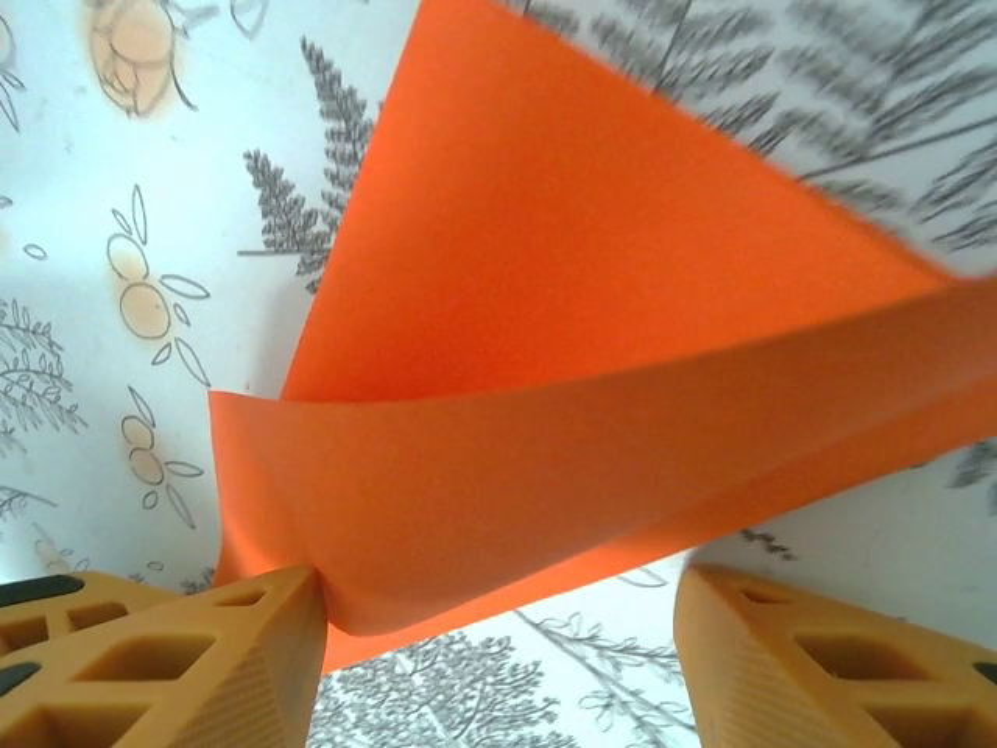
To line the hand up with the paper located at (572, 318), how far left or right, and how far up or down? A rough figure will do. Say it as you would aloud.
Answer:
Nine millimetres right, forty-three millimetres up
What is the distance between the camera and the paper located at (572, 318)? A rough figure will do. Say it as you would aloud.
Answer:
Eighty-one millimetres
